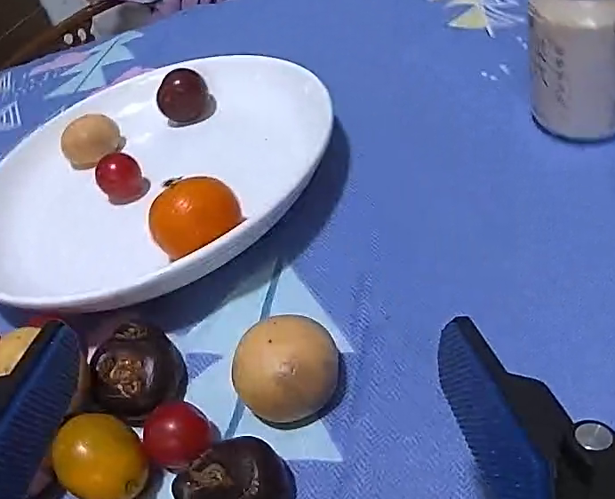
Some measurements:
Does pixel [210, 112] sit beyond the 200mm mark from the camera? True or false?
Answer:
True.
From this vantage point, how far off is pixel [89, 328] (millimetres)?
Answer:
274mm, roughly.
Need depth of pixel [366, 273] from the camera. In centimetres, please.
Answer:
It's about 26.1cm away.
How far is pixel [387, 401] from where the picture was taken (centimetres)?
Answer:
Roughly 20.8cm.
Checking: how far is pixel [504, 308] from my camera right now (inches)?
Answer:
That's 8.9in.
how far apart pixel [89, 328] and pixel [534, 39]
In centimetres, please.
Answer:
Straight line: 28.7cm.
